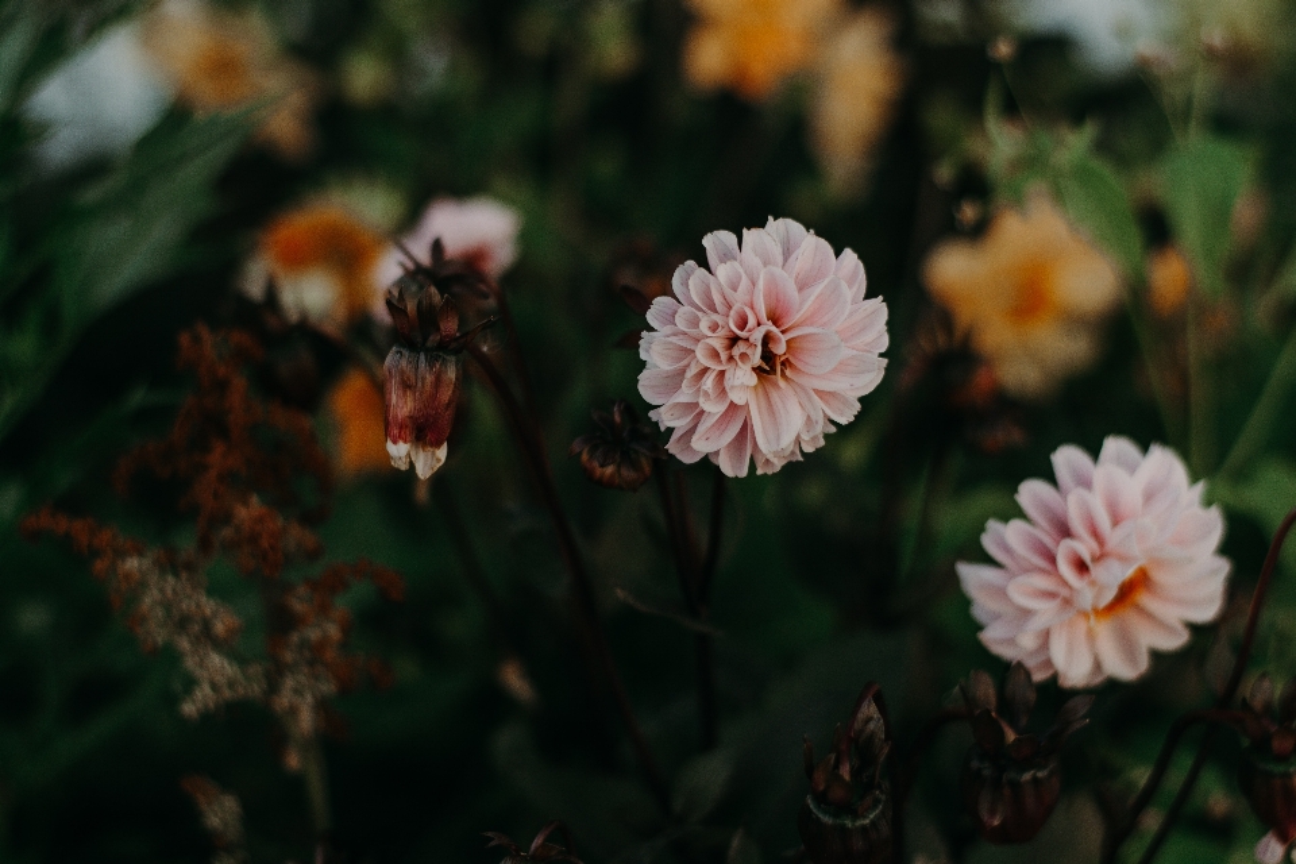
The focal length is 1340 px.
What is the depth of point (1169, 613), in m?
0.361
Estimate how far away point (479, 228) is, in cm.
49.9
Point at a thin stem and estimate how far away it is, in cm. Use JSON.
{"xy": [577, 571], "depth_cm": 38.1}
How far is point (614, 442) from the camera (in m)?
0.344
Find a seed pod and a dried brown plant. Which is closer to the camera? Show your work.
Seed pod: at (618, 448), depth ≈ 34.2 cm
Dried brown plant: at (246, 531), depth ≈ 38.5 cm
Comparison: 34.2 < 38.5
Answer: seed pod
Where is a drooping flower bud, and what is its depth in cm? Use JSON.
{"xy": [424, 363], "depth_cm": 33.5}
